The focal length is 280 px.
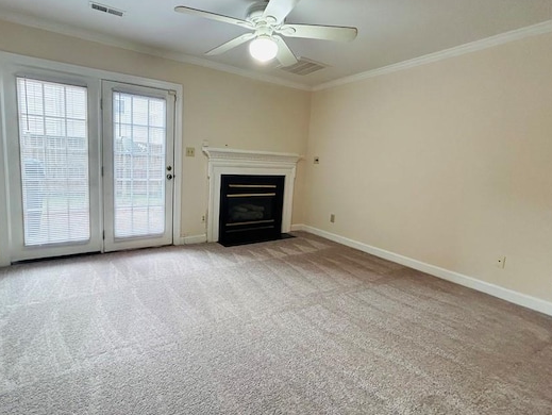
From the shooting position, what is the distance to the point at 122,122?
3.11m

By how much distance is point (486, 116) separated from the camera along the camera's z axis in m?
2.92

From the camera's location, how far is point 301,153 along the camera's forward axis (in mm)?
4825

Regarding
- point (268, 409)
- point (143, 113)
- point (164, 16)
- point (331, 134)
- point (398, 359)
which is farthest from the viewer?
point (331, 134)

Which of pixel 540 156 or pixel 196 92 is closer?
pixel 540 156

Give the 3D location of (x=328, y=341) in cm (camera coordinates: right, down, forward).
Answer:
(34, 90, 202)

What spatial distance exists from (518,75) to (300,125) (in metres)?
2.69

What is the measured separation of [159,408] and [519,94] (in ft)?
11.9

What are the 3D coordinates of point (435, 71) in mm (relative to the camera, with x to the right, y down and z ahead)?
(1735, -1505, 3240)

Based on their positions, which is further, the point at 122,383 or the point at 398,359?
the point at 398,359

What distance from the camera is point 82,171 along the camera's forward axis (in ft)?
9.66

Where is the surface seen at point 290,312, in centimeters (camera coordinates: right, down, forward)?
(10, 83, 234)

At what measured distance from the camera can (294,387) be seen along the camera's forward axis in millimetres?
1594

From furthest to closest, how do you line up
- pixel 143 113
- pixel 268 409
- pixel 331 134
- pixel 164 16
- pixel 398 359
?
pixel 331 134 → pixel 143 113 → pixel 164 16 → pixel 398 359 → pixel 268 409

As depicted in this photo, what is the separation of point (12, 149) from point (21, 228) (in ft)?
2.63

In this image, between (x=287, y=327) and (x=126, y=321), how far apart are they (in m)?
1.17

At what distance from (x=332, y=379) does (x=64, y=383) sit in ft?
4.73

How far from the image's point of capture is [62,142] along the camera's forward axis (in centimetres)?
278

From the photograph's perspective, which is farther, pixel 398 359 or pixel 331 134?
pixel 331 134

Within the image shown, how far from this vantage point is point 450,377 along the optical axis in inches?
71.5

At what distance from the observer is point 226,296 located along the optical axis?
98.1 inches

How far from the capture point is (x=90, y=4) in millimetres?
2221

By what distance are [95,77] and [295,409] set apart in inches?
137
